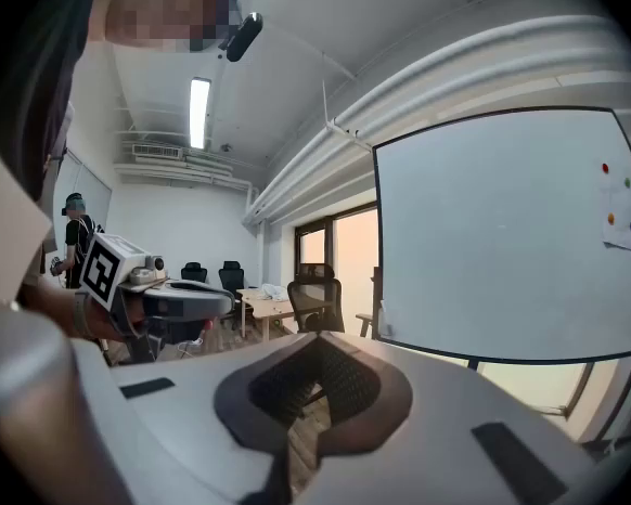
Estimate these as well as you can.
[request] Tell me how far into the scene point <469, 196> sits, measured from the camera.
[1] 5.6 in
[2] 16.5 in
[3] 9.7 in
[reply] [2] 16.5 in
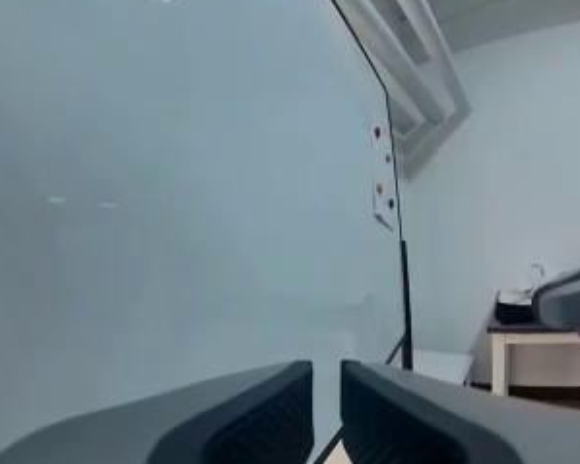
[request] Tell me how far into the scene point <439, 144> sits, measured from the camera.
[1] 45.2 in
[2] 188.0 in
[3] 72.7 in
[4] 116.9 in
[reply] [3] 72.7 in
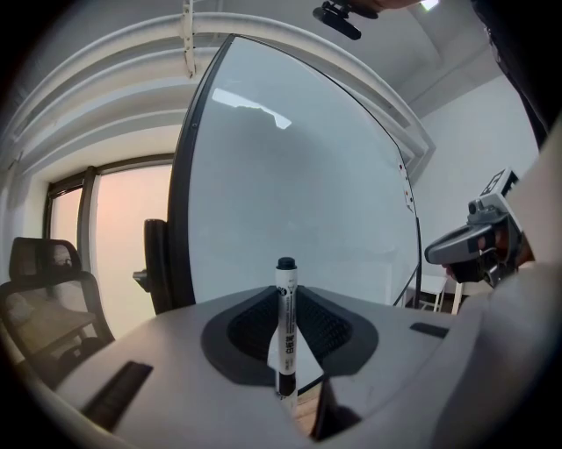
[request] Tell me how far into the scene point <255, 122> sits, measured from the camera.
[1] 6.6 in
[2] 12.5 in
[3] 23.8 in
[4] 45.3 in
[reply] [1] 6.6 in
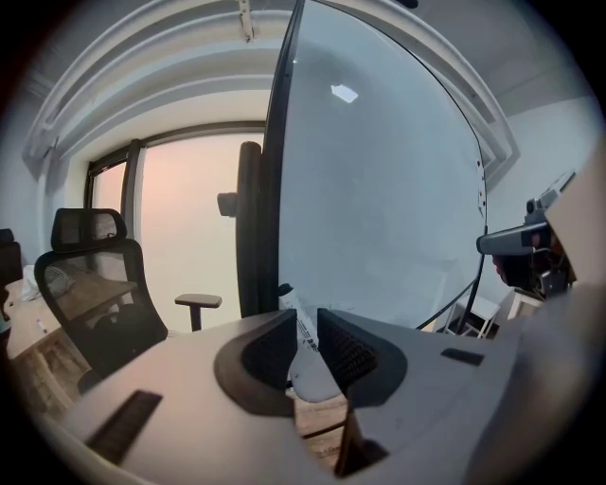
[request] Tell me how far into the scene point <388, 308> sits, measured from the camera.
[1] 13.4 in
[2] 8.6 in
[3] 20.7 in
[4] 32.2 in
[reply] [2] 8.6 in
